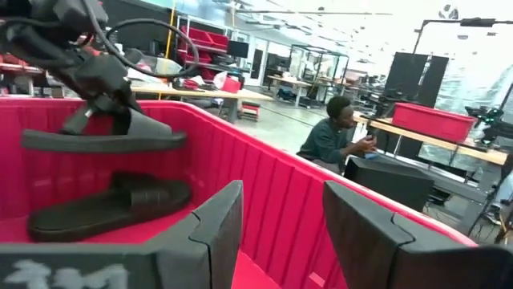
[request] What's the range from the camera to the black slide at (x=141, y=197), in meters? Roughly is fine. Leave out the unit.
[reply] 0.47
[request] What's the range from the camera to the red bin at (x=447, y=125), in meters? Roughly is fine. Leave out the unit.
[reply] 2.25
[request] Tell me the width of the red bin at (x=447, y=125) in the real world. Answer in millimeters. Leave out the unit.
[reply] 233
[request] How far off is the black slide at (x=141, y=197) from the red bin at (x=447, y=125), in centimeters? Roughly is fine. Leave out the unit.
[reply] 260
